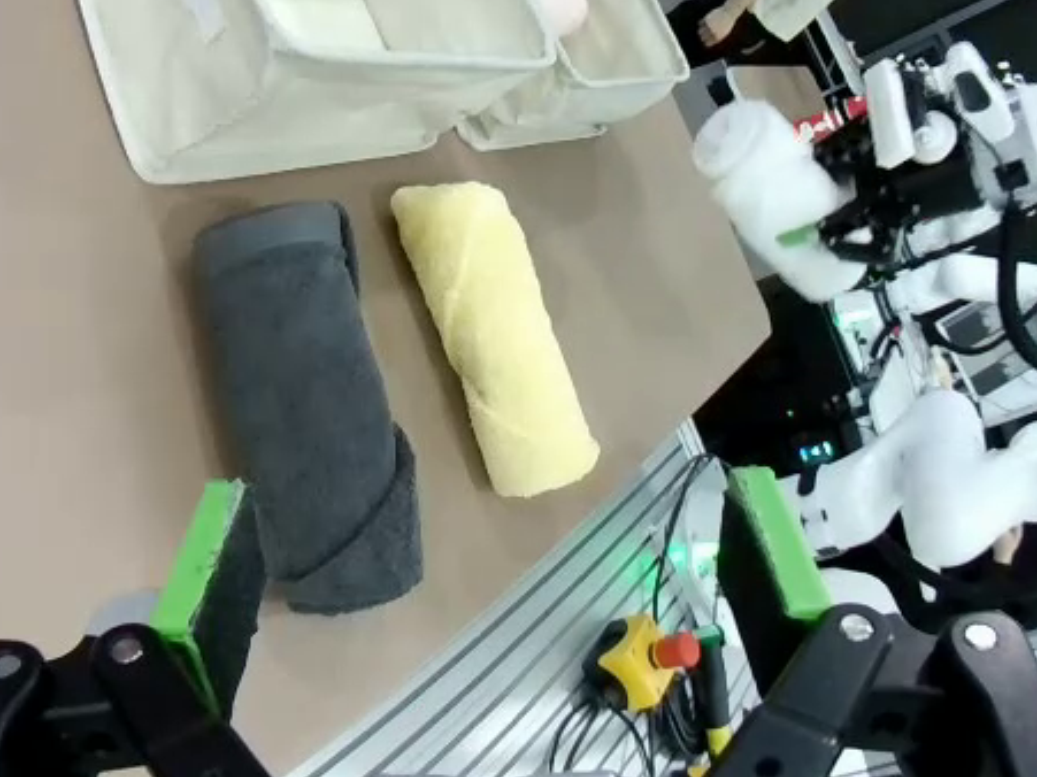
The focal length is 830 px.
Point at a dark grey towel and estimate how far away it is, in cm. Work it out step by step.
Pixel: (325, 458)
Opposite edges: (255, 215), (363, 608)
Size in pixels = sqrt((363 - 255)**2 + (608 - 215)**2) = 408 px
True size ~ 19.8 cm
Distance from the camera = focal length * true size / size in pixels = 830 * 19.8 / 408 = 40.3 cm
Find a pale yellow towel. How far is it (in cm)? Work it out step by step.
Pixel: (463, 240)
Opposite edges: (443, 186), (555, 487)
Size in pixels = sqrt((555 - 443)**2 + (487 - 186)**2) = 321 px
True size ~ 21.2 cm
Distance from the camera = focal length * true size / size in pixels = 830 * 21.2 / 321 = 54.8 cm
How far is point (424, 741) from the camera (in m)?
0.604
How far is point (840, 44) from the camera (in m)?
3.944
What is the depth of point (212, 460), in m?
0.407
